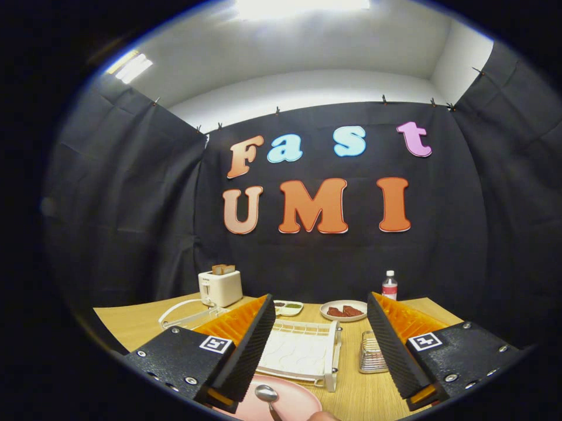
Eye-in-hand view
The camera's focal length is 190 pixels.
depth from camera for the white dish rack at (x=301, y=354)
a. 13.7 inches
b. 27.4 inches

a

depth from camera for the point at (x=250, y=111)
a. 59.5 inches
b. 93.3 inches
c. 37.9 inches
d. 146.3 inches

a

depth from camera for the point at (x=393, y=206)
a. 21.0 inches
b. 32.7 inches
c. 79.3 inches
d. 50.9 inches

b

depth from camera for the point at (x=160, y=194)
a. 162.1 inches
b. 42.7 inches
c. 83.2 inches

b

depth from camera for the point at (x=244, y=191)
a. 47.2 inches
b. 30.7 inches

a

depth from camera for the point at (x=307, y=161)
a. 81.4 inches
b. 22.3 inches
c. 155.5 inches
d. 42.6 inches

d

